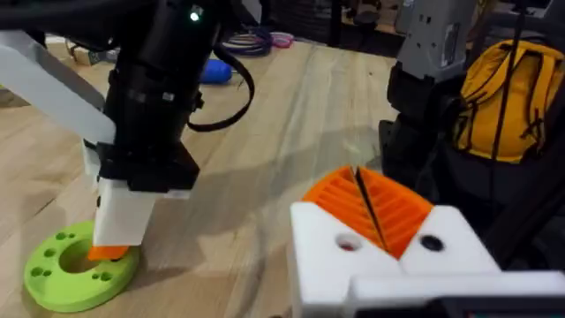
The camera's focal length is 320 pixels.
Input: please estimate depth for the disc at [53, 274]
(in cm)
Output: 27.1
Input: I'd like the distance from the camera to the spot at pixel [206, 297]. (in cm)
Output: 29.1
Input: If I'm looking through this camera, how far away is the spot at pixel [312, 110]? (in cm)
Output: 59.6
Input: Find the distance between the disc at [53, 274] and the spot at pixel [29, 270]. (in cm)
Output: 2.0
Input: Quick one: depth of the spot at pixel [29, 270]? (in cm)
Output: 27.0
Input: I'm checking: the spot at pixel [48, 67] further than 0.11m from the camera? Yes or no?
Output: Yes.
